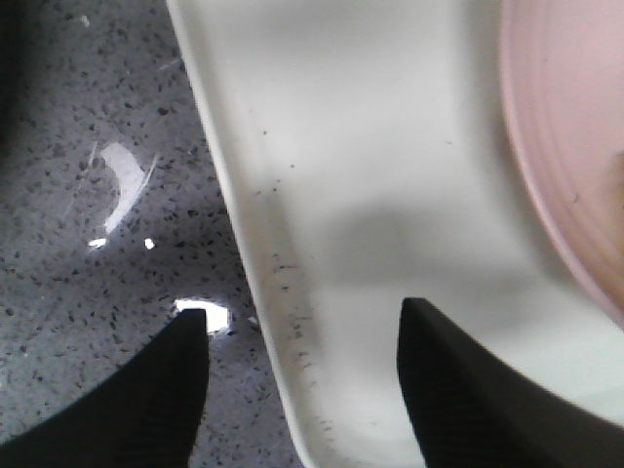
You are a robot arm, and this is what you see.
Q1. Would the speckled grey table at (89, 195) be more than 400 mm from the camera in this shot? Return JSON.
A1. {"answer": false}

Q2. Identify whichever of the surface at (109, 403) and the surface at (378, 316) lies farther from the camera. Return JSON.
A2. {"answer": "surface at (378, 316)"}

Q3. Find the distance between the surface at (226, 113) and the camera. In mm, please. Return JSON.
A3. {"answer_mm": 151}

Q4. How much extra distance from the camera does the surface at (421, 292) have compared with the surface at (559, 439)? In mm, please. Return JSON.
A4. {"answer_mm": 94}

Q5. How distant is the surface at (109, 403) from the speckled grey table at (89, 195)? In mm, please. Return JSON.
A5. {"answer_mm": 105}

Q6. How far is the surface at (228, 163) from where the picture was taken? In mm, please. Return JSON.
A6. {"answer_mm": 148}

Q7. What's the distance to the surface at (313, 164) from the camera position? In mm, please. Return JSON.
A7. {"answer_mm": 156}

